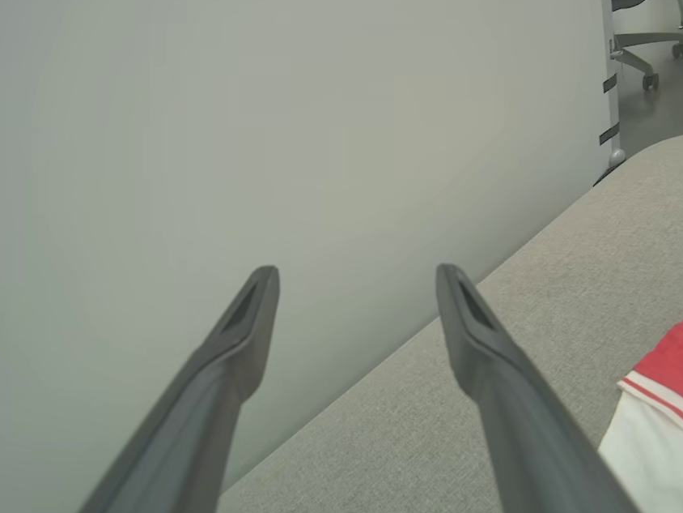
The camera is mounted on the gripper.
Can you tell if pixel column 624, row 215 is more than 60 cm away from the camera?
No
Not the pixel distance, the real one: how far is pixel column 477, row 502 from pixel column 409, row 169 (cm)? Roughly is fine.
~42 cm
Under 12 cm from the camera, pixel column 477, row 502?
No
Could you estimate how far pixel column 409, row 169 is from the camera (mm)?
About 561 mm from the camera.
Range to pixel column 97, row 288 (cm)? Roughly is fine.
It's 43 cm away.
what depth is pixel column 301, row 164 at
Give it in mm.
Roughly 487 mm.
